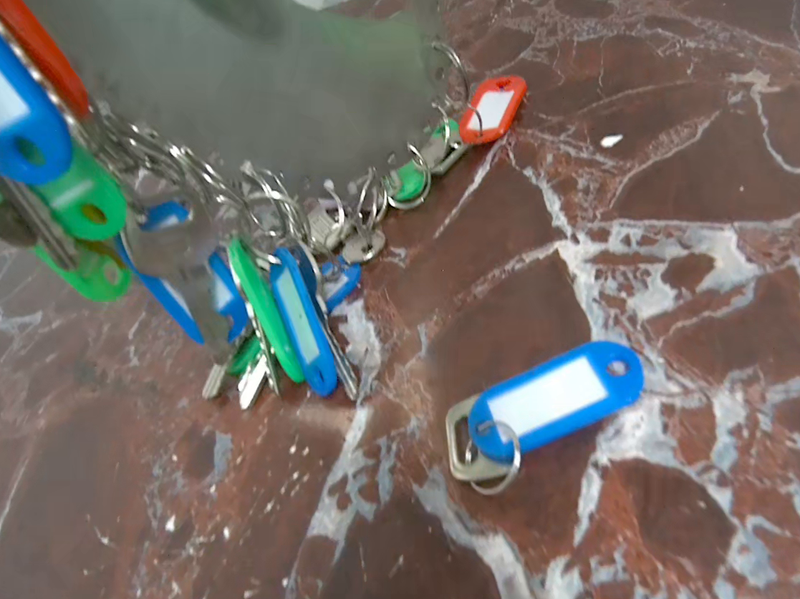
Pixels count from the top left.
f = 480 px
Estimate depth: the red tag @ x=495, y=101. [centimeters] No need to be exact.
21
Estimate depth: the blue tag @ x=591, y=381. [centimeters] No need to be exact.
13
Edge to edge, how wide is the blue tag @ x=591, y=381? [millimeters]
20
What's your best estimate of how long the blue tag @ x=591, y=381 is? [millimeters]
49
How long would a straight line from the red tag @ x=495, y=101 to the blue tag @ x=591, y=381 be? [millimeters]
139
